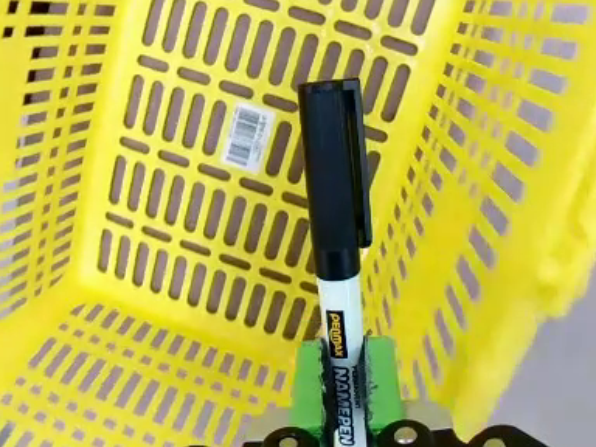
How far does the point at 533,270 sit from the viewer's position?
0.476ft

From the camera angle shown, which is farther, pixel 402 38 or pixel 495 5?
pixel 402 38

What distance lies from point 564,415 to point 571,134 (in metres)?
0.319

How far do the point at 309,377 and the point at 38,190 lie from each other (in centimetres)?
23.7

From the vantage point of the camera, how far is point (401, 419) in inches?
4.38

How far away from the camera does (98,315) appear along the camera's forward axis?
0.362 meters

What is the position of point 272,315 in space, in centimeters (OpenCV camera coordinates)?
(-1.7, 6.2, 37.3)

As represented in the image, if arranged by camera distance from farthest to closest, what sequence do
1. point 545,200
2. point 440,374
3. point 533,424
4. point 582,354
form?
point 533,424, point 582,354, point 440,374, point 545,200

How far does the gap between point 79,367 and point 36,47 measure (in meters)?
0.190

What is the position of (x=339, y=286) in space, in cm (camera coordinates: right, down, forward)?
(1.0, 1.6, 13.7)

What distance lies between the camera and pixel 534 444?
9.6cm

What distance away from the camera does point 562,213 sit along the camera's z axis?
14.0 cm

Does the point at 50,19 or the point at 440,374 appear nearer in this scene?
the point at 440,374

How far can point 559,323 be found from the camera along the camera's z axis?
1.159ft

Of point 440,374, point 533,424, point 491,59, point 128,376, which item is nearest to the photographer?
point 440,374

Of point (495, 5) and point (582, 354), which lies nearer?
point (495, 5)

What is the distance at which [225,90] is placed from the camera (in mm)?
326

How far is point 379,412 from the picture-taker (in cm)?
11.7

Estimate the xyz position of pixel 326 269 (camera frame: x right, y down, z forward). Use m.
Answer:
(0.007, 0.011, 0.137)

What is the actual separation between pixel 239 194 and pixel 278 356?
0.116 metres

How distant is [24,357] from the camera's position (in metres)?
0.309

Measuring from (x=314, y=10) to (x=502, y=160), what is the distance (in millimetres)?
165

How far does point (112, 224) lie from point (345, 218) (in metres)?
0.271
